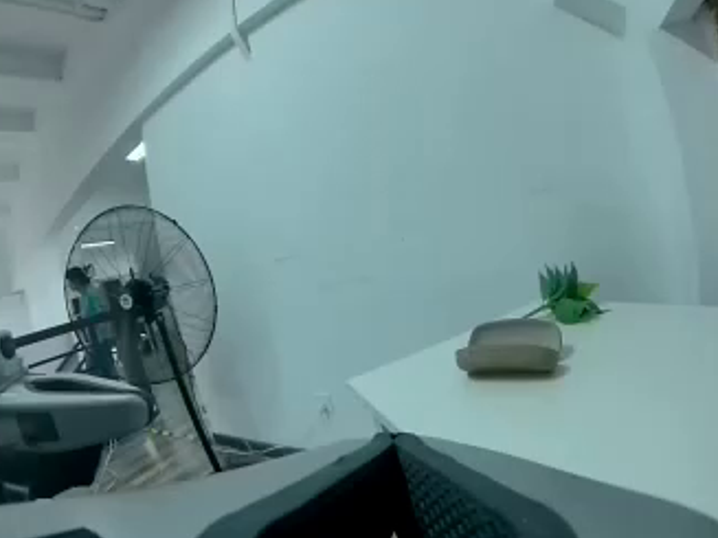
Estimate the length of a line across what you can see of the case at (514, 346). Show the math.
True size ~ 15.3 cm
Edge pixels: (466, 346), (563, 346)
Size in the image = 563 - 466 = 97 px
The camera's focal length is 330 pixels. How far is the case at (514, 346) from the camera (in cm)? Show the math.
Distance = focal length * true size / size in the image = 330 * 15.3 / 97 = 52.1 cm
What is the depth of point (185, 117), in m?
1.569
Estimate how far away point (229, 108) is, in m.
1.421
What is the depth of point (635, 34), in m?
0.672
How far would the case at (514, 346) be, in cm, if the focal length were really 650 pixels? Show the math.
Distance = focal length * true size / size in the image = 650 * 15.3 / 97 = 102.5 cm
